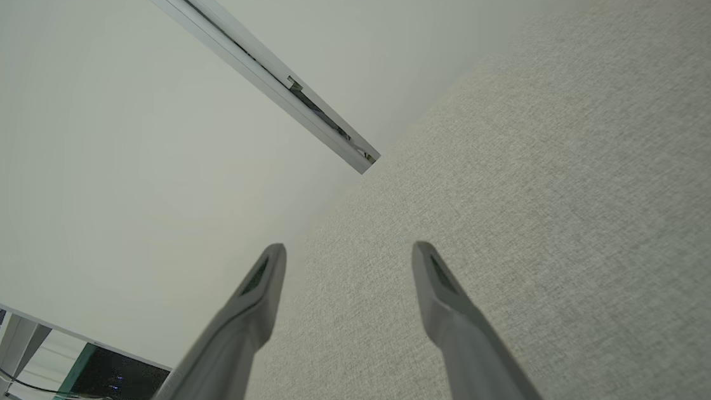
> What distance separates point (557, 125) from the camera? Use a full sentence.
Point (557, 125) sits 226 mm from the camera.
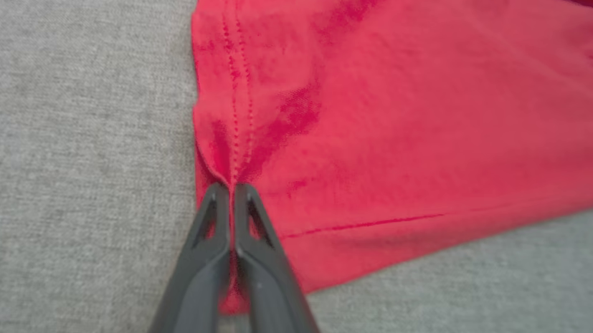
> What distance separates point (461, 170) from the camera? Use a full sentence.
Point (461, 170) sits 138 mm from the camera.
